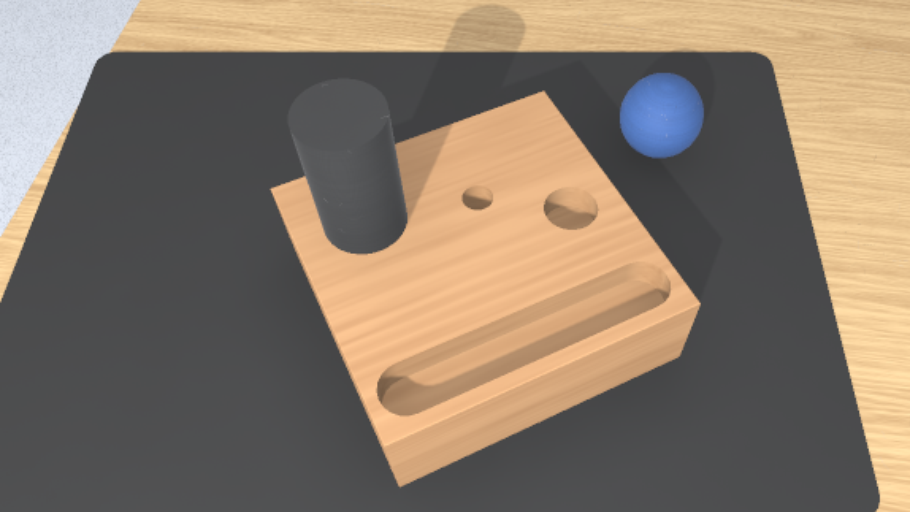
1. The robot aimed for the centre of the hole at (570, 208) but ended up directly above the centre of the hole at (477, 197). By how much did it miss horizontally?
4.1 cm.
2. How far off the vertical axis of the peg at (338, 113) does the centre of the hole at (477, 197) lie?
5.0 cm.
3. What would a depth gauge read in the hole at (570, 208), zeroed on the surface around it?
1.3 cm.
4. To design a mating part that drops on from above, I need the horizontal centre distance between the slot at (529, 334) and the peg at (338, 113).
9.1 cm.
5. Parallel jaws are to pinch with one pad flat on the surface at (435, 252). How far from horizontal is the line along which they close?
90 deg.
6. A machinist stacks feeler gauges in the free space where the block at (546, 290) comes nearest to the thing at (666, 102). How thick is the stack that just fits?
3.8 cm.
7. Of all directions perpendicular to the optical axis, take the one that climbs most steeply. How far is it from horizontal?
36 deg.
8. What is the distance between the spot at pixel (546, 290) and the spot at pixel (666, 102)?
13.0 cm.
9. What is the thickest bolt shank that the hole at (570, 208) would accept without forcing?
2.4 cm.
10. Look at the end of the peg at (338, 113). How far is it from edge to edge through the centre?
3.7 cm.
